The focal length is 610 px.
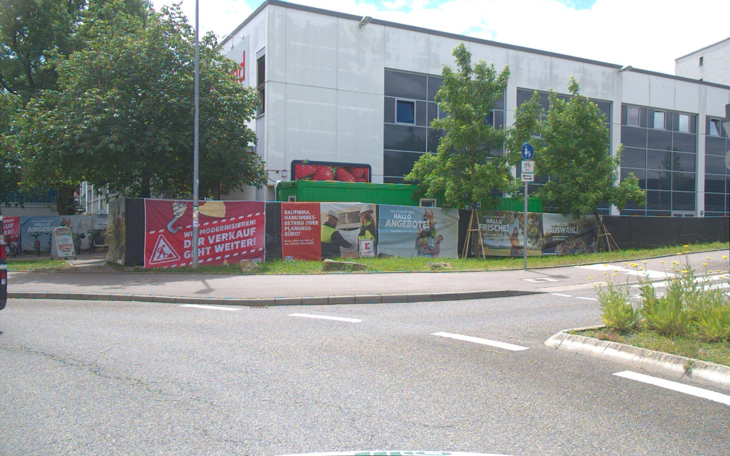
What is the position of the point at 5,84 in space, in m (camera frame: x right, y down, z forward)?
(-20.03, -7.28, 33.60)

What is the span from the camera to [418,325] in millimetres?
9286

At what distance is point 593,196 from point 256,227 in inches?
527

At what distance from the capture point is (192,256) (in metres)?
18.3

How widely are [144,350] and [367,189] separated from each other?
1510 cm

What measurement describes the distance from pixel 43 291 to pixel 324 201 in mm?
10132

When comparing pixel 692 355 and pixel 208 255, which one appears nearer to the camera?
pixel 692 355

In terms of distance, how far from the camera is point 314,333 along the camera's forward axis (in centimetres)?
871

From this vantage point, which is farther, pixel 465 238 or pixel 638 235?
pixel 638 235

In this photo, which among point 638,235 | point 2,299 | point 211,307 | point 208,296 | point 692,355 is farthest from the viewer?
point 638,235

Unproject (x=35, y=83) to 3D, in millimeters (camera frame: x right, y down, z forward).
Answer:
(-18543, -7411, 33881)

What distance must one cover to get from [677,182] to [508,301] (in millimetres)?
32282

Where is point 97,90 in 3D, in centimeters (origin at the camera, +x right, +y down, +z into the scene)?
(-853, -398, 1911)

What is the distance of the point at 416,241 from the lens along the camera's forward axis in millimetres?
22111

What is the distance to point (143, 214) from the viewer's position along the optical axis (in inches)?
700

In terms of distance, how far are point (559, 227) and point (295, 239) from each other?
11707 mm

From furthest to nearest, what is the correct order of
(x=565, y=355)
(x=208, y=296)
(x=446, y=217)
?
(x=446, y=217), (x=208, y=296), (x=565, y=355)

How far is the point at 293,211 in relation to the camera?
19.4 meters

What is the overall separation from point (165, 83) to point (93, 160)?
2854mm

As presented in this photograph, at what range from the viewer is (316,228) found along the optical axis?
1987 cm

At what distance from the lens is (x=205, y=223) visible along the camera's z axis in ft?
60.2

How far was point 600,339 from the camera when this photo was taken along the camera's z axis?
281 inches

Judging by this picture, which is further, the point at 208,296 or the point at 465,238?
the point at 465,238
